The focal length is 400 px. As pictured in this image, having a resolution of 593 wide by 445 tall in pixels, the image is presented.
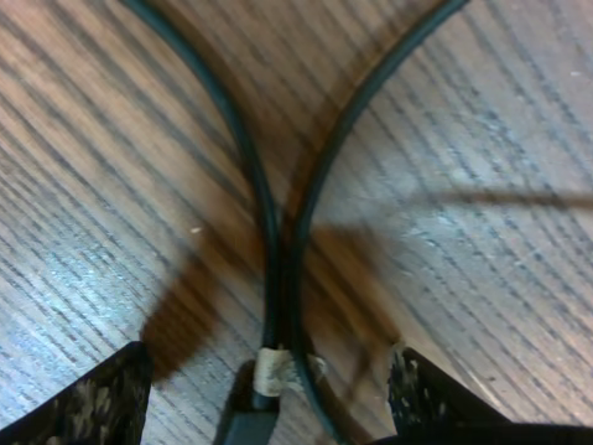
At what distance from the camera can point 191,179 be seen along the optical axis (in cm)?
8.5

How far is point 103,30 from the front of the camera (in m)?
0.077

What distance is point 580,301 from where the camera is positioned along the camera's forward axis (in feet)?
0.314

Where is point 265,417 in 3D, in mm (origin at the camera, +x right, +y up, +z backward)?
(-7, -45, -91)

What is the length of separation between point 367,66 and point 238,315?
0.061 m

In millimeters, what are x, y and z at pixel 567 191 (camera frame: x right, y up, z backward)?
(58, 7, -89)

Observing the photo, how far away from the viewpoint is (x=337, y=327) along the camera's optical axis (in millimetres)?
95

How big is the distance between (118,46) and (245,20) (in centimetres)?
2.6

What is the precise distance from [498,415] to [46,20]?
0.358ft

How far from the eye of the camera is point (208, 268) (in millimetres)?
90

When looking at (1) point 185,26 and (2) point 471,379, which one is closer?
(1) point 185,26

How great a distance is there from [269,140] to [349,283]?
37mm

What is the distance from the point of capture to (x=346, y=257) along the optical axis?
0.298ft

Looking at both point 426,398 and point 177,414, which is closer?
point 426,398

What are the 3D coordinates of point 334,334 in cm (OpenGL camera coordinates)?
(0.9, -2.6, -9.6)

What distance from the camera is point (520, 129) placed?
8.5 cm

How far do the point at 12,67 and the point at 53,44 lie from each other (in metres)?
0.010

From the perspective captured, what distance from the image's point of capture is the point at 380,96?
8.2 cm

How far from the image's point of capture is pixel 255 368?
90mm

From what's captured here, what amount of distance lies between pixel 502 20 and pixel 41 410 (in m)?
0.107
